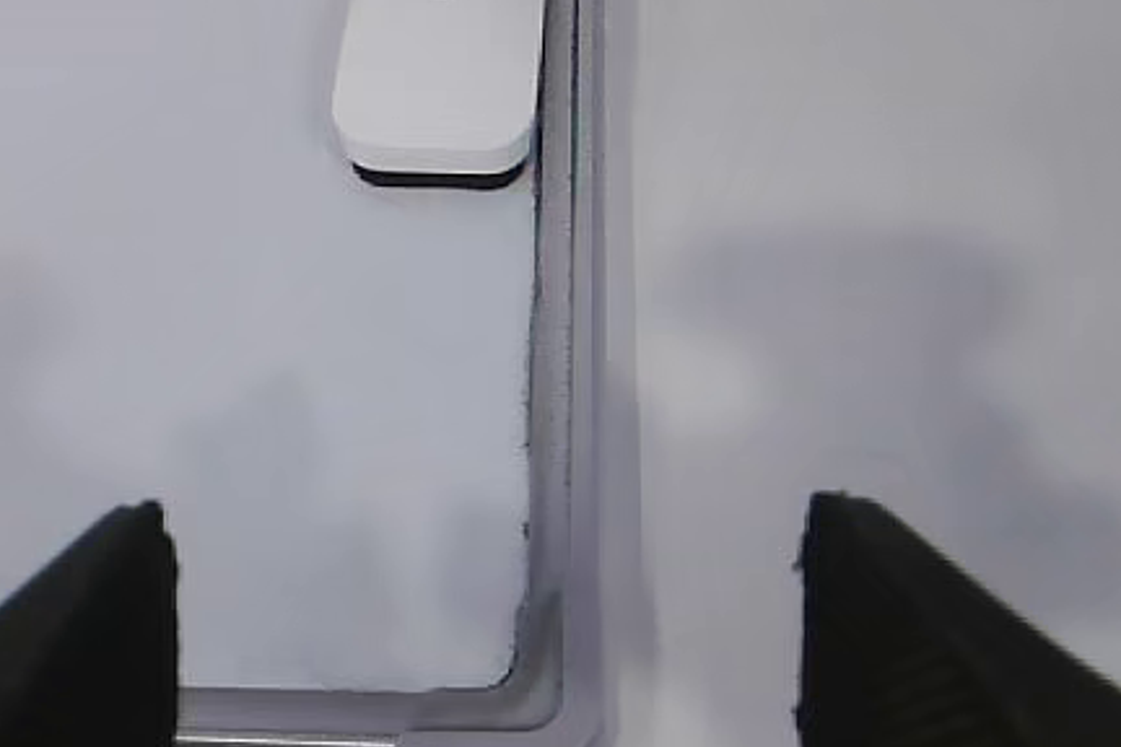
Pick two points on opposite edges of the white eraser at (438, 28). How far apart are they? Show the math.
Real size ≈ 6.0 cm
Opposite edges: (348, 20), (542, 38)
Size in the image = √((542 - 348)² + (38 - 20)²) = 195 px
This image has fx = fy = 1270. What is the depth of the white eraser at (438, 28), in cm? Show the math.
Distance from the camera = focal length · real size / size in the image = 1270 · 6.0 / 195 = 39.1 cm
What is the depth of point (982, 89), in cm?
42.1
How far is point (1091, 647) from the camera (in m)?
0.310
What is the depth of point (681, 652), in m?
0.312
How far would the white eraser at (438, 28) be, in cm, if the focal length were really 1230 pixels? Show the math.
Distance from the camera = focal length · real size / size in the image = 1230 · 6.0 / 195 = 37.8 cm
